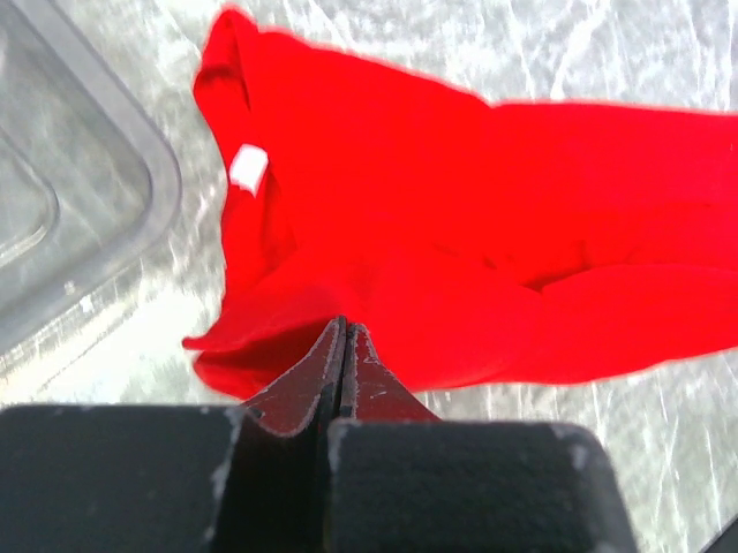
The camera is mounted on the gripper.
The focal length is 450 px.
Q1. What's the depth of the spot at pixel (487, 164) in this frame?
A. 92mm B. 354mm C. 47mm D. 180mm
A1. B

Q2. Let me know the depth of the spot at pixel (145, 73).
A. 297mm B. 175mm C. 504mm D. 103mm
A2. A

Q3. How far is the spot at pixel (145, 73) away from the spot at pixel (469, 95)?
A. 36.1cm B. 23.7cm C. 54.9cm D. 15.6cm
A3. B

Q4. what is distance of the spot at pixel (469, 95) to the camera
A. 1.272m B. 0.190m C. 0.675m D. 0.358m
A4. D

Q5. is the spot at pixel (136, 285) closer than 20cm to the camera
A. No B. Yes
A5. A

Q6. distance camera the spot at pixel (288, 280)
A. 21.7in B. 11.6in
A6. B

